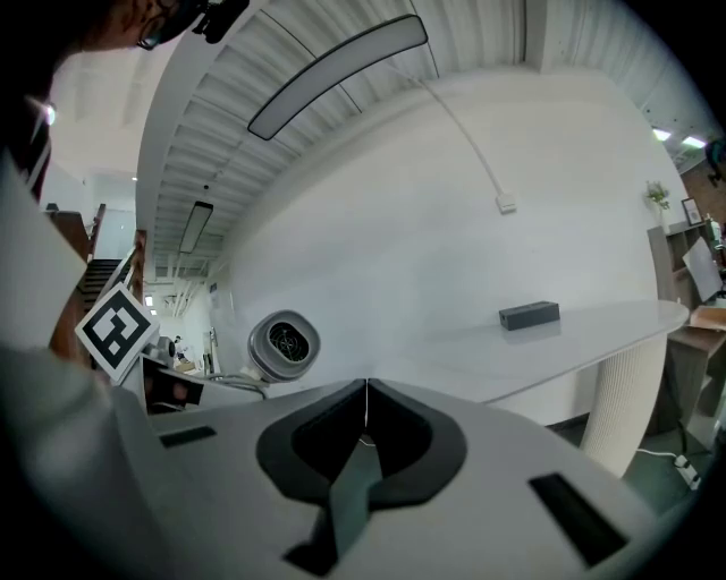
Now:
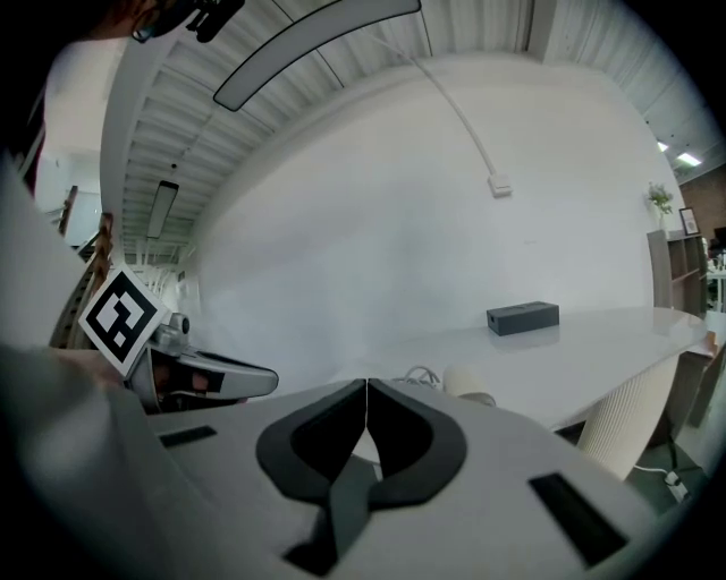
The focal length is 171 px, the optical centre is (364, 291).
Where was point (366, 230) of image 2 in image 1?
[393, 246]
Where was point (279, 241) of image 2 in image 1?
[313, 256]
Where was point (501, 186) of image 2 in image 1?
[507, 204]
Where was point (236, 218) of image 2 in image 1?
[268, 234]
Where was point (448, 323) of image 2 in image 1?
[466, 323]
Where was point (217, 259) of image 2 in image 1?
[250, 272]
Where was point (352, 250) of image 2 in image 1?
[381, 264]
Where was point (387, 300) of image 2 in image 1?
[413, 305]
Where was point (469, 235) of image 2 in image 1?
[480, 247]
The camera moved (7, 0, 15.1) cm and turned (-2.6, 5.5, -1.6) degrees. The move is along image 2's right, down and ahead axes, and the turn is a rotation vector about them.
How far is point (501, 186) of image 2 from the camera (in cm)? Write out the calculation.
Same point in image 1: (507, 204)
Lens distortion: too large to triangulate
Depth: about 52.8 cm
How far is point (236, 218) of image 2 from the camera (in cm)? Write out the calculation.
Same point in image 1: (268, 234)
Lens distortion: too large to triangulate
Depth: about 126.3 cm
